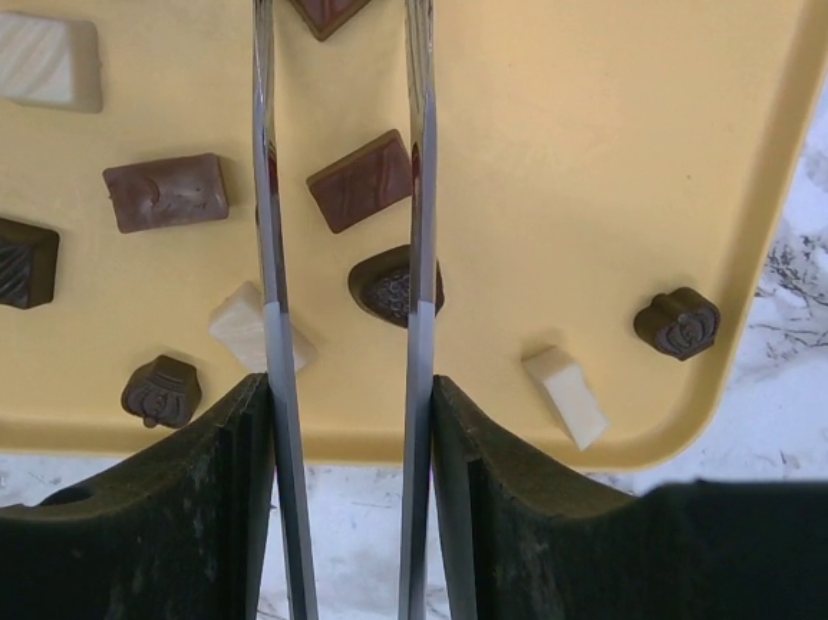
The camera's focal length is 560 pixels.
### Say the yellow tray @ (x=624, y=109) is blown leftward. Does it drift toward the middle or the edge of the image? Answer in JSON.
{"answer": "the middle"}

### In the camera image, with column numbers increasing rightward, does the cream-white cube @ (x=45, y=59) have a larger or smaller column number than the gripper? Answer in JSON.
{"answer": "smaller"}

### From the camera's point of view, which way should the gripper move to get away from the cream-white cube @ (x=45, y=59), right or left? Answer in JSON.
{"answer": "right"}

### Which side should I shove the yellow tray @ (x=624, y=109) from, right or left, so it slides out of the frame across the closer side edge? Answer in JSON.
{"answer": "left"}

